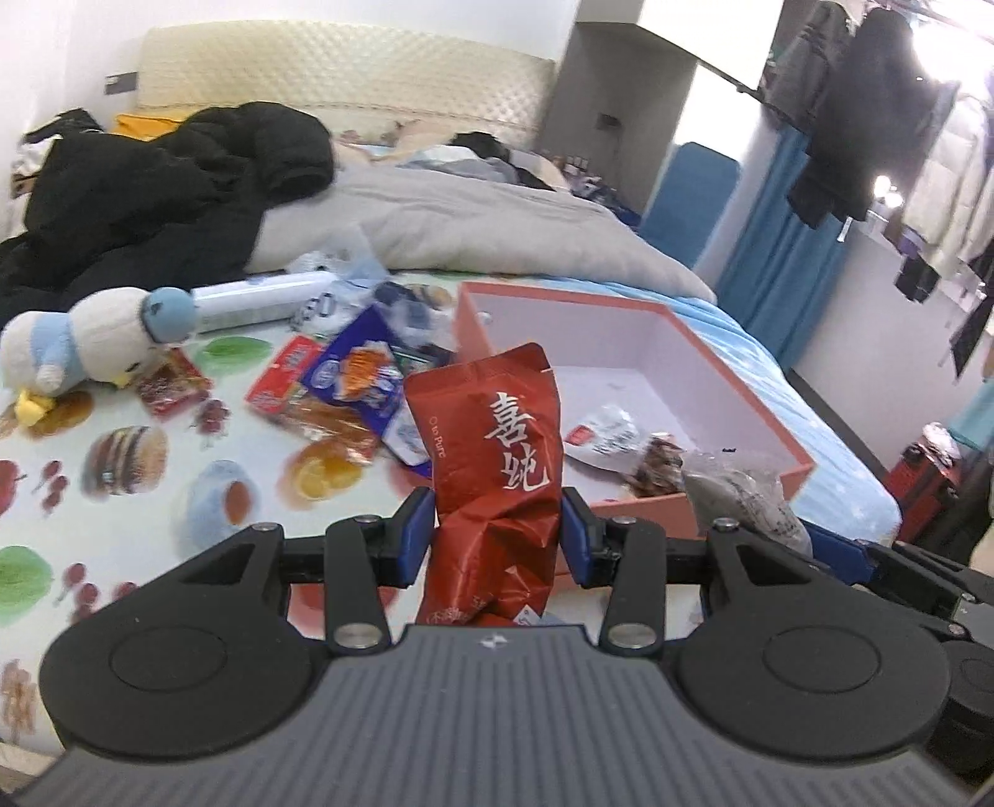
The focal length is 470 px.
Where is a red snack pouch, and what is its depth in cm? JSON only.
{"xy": [488, 416], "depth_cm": 15.4}
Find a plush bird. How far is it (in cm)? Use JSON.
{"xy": [112, 331], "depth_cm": 35.3}
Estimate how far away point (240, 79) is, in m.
1.306
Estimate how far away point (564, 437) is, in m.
0.501
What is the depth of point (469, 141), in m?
1.514
